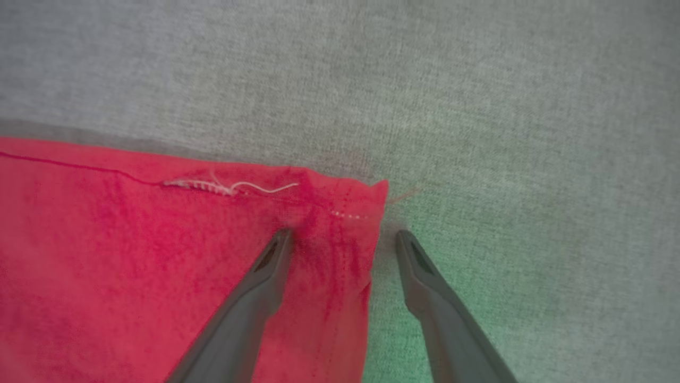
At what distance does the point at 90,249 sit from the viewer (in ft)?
0.312

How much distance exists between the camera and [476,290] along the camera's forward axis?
0.108 m

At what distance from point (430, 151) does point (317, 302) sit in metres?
0.075

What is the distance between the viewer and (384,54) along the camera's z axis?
10.9 cm

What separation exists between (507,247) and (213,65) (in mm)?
143

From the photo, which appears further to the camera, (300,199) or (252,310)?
(300,199)

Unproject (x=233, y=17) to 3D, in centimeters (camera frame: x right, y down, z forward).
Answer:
(-4.3, -7.1, 10.5)

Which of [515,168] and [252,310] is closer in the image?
[252,310]

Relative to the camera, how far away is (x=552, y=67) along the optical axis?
0.372 ft

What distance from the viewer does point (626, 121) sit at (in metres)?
0.115

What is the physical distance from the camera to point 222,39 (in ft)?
0.344

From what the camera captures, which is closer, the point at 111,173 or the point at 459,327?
the point at 459,327

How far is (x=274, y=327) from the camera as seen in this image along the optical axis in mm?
97

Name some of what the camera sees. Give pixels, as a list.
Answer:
- loose thread [233, 186]

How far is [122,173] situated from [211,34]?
6.4cm

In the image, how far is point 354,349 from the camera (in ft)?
0.324

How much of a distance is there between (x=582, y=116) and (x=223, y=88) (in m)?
0.156

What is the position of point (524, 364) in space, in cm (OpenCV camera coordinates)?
(7.9, 7.4, 10.8)
